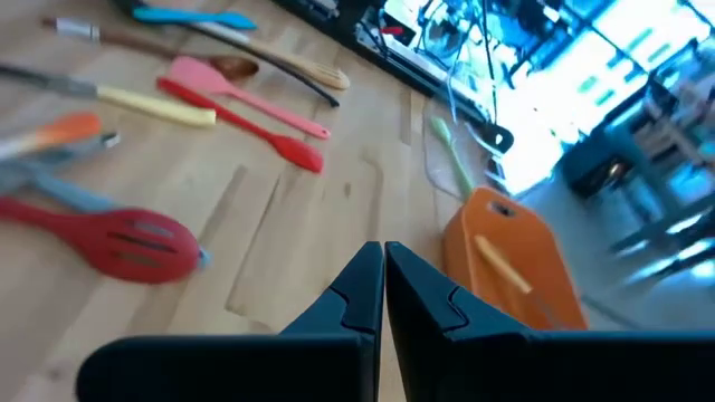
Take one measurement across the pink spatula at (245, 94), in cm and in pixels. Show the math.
True size ≈ 19.5 cm
Opposite edges: (172, 64), (323, 127)
Size in the image = √((323 − 172)² + (127 − 64)²) = 164 px
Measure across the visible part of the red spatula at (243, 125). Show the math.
True size ≈ 20.6 cm
Opposite edges: (156, 82), (322, 164)
Size in the image = √((322 − 156)² + (164 − 82)²) = 185 px
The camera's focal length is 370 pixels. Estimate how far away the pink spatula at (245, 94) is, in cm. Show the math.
Distance from the camera = focal length × true size ÷ size in the image = 370 × 19.5 ÷ 164 = 44.0 cm
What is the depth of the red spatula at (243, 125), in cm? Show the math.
Distance from the camera = focal length × true size ÷ size in the image = 370 × 20.6 ÷ 185 = 41.2 cm
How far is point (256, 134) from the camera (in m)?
0.433
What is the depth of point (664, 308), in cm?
279.7
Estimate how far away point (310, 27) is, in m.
0.678
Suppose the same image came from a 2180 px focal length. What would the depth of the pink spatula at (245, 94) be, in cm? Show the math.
Distance from the camera = focal length × true size ÷ size in the image = 2180 × 19.5 ÷ 164 = 259.2 cm
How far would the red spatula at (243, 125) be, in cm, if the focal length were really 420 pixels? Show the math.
Distance from the camera = focal length × true size ÷ size in the image = 420 × 20.6 ÷ 185 = 46.8 cm
